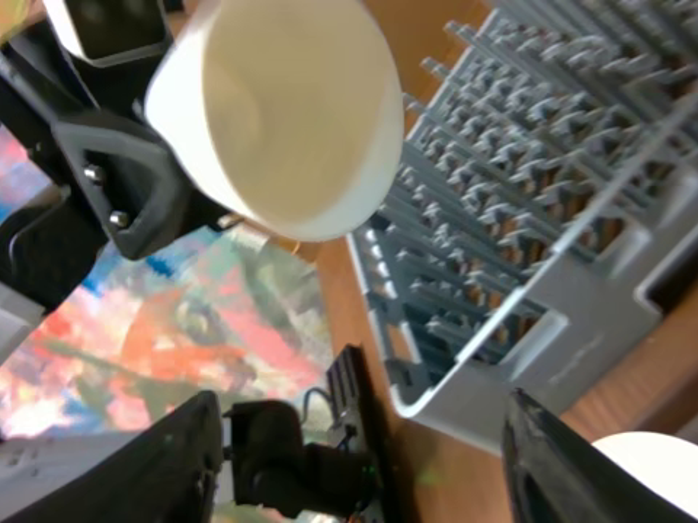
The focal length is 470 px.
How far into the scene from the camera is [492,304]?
1.455 ft

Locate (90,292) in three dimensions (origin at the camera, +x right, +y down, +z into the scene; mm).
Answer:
(-494, 60, 907)

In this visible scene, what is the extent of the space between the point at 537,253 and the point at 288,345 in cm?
67.4

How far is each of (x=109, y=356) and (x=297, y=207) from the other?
959mm

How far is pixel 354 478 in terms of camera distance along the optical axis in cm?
44.9

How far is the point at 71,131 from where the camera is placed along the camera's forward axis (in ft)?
0.60

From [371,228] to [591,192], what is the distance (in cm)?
27.7

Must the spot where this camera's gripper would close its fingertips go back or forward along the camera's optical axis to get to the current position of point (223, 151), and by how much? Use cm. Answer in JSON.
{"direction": "forward", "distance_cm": 2.9}

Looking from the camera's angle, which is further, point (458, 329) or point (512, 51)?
point (512, 51)

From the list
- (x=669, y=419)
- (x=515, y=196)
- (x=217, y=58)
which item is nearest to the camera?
(x=217, y=58)

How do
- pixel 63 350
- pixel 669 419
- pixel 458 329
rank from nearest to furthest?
pixel 669 419, pixel 458 329, pixel 63 350

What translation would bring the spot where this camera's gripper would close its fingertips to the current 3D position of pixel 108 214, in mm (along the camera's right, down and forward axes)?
(-104, -55, 107)

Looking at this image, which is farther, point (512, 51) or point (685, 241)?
point (512, 51)

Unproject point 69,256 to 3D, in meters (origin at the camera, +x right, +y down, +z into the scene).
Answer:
(-0.171, -0.003, 0.289)

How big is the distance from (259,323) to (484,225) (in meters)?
0.60

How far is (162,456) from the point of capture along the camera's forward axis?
0.07 meters

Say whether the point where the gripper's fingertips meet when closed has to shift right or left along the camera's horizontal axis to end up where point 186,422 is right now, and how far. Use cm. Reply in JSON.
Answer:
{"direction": "left", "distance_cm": 2.8}

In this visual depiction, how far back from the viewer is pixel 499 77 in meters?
0.57

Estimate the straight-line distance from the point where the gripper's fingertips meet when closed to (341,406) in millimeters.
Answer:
501

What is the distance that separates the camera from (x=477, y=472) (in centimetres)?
38.4

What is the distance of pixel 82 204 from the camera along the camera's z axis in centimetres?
28.1

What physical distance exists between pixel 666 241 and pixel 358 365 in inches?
15.77

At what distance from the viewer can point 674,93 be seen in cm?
35.4

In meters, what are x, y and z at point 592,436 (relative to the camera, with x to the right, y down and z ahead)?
(0.164, 0.118, 0.313)

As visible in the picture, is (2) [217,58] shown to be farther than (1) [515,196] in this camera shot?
No

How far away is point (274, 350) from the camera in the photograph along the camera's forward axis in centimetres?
99.8

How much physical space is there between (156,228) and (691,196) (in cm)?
28.5
